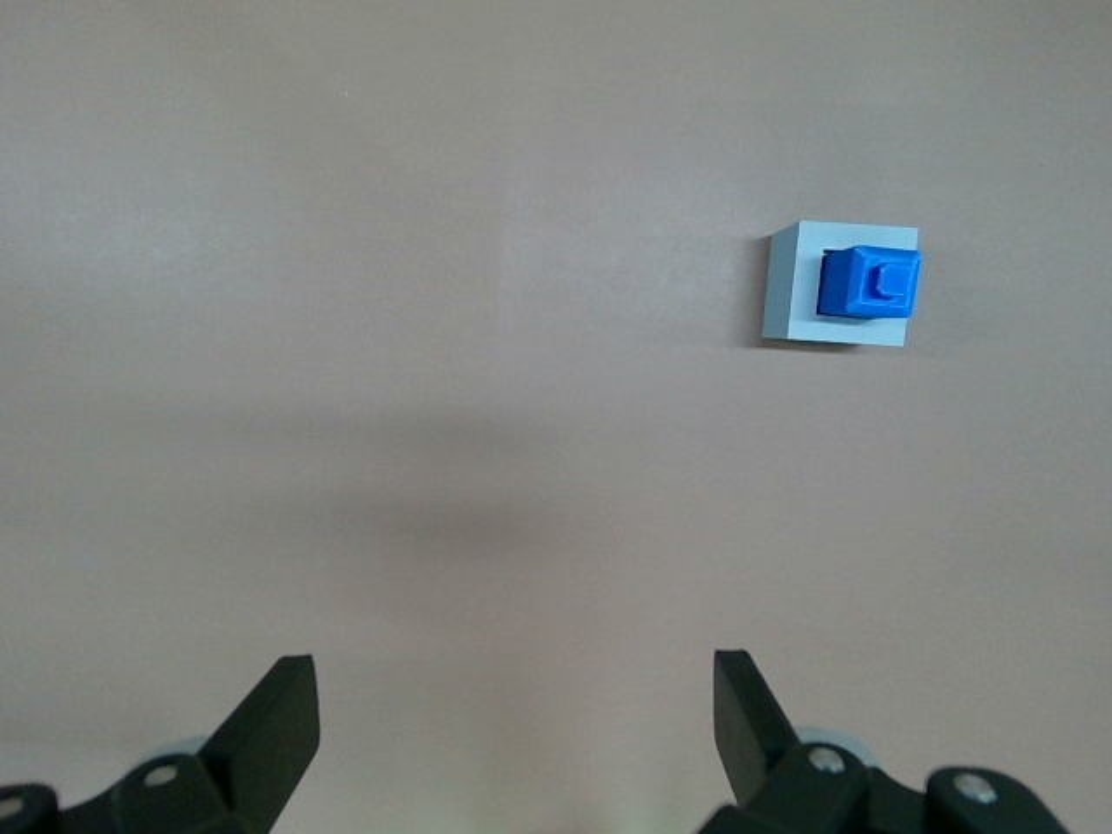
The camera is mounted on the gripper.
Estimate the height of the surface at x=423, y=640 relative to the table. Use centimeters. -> 0.0 cm
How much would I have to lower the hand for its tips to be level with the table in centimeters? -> 46.0 cm
